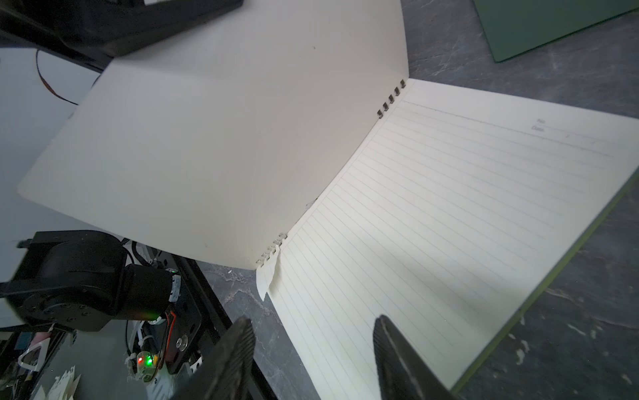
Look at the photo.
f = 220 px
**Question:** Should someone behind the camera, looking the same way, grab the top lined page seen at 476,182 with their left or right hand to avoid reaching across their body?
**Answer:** right

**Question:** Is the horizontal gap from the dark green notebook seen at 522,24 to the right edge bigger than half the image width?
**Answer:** no

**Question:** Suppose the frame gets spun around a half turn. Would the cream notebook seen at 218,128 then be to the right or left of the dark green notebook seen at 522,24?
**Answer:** right

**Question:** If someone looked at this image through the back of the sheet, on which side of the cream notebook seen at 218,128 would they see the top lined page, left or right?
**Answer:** left

